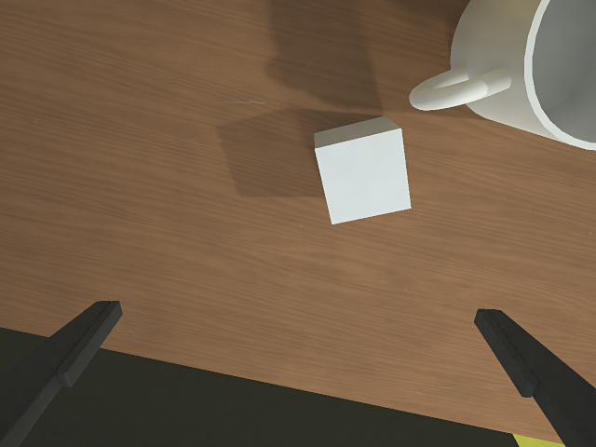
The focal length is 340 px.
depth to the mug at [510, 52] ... 0.145 metres.
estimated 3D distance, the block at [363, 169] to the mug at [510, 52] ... 0.083 metres.
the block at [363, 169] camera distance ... 0.193 metres.
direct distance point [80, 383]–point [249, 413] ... 0.287 metres.
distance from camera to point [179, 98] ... 0.226 metres.
